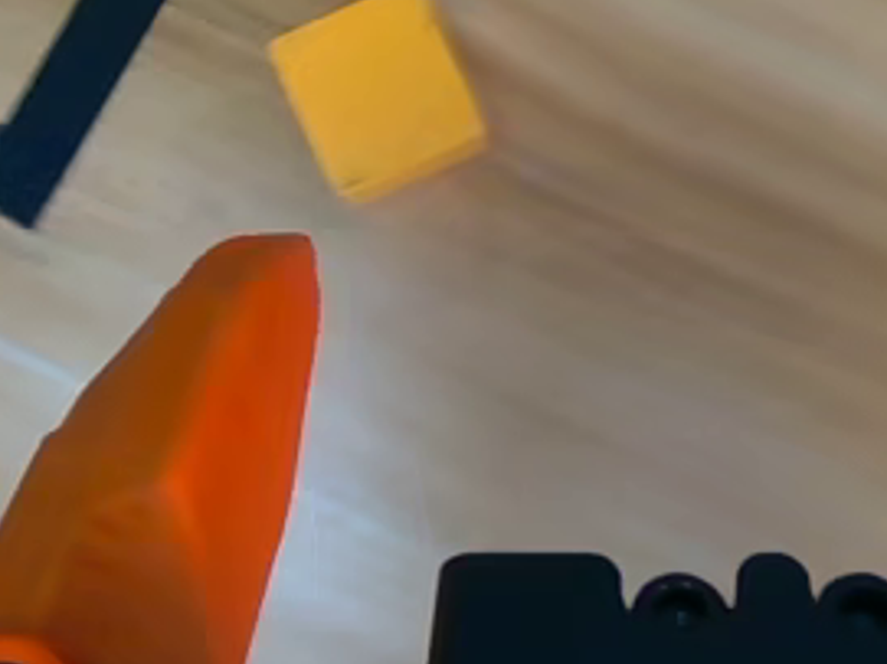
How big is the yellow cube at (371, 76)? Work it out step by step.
Actual size ≈ 4.3 cm
Opposite edges: (341, 11), (418, 178)
Size in pixels = sqrt((418 - 341)^2 + (178 - 11)^2) = 184 px
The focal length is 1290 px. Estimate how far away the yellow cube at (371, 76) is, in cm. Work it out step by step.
Distance = focal length * actual size / size in pixels = 1290 * 4.3 / 184 = 30.1 cm
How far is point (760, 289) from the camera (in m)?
0.348
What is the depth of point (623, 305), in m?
0.343
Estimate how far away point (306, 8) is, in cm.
33.7
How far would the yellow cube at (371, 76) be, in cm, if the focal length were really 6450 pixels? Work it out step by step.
Distance = focal length * actual size / size in pixels = 6450 * 4.3 / 184 = 150.7 cm
